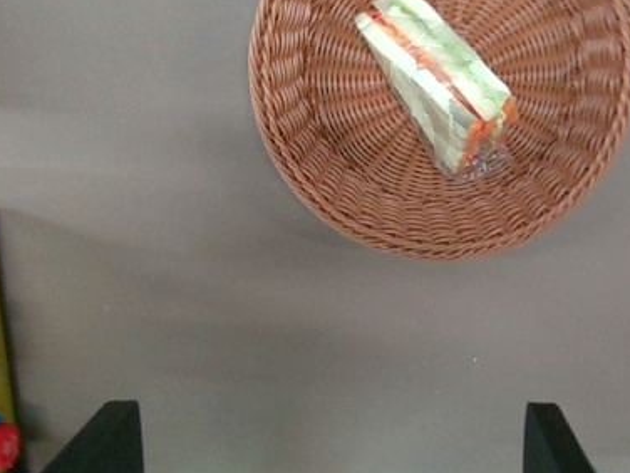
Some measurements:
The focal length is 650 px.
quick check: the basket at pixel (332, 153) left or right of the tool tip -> Left, I think.
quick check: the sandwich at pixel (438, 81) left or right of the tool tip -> Right, I think.
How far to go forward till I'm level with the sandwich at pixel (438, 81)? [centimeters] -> 28.9 cm along the approach axis.
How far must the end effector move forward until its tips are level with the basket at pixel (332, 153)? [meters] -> Still 0.391 m.
